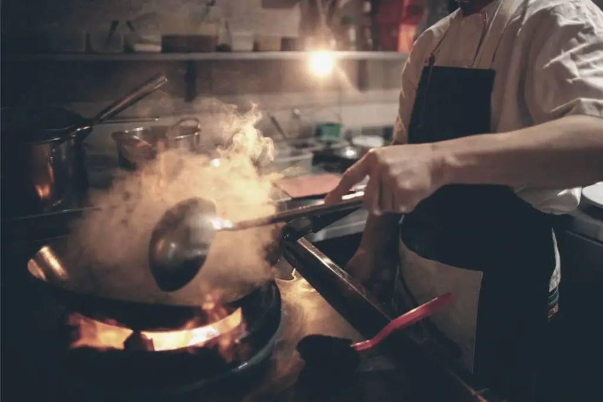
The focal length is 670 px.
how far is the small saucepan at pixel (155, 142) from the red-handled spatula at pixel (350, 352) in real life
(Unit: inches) approx 35.0 inches
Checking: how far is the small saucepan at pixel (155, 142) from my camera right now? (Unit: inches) I'd estimate 66.2 inches.
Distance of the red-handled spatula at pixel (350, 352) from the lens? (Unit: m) It's 1.004 metres away.
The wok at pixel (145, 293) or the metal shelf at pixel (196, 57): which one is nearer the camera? The wok.
